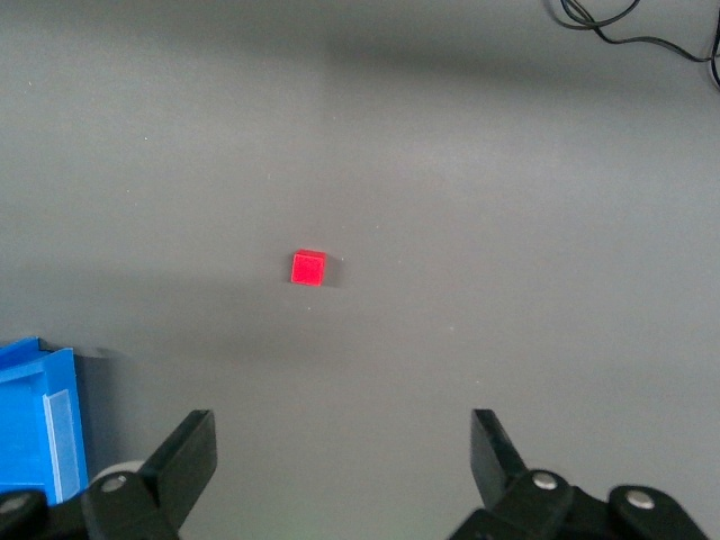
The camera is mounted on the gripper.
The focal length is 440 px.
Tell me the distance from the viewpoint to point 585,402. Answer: around 61.1 centimetres
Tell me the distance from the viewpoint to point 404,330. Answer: around 59.3 centimetres
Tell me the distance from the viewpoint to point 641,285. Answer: around 58.0 centimetres
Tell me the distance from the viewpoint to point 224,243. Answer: around 56.4 centimetres
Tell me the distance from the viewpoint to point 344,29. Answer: around 51.6 centimetres
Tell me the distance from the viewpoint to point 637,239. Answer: around 56.7 centimetres
